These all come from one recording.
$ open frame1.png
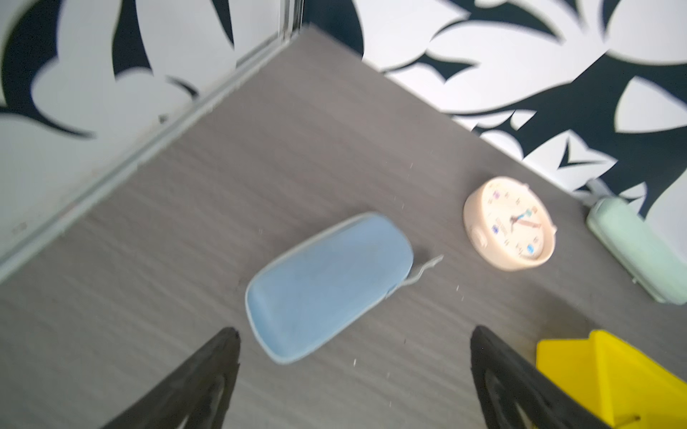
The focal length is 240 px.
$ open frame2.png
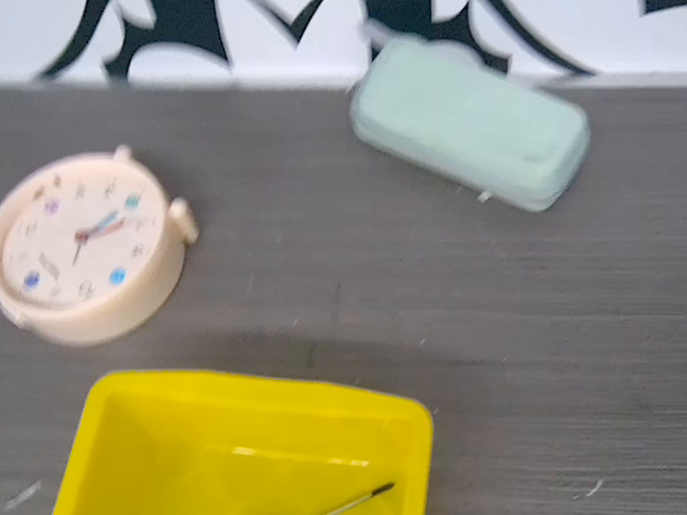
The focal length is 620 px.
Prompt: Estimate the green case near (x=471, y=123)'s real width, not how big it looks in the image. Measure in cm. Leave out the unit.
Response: 8.4

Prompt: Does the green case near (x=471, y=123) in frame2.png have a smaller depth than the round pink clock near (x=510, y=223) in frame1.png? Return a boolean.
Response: false

